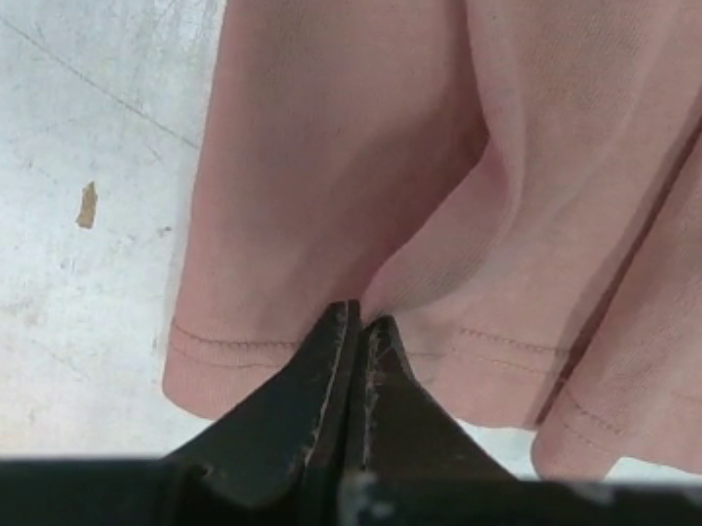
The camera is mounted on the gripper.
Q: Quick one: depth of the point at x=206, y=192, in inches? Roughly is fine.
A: It's 6 inches away.
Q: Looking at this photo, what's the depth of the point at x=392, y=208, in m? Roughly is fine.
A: Maybe 0.16 meters.
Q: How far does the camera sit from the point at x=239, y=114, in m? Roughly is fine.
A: It's 0.15 meters away.
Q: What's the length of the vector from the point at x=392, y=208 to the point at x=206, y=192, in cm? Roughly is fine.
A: Estimated: 4 centimeters.
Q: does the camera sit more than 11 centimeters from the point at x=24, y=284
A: yes
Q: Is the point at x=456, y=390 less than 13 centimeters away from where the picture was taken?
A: no
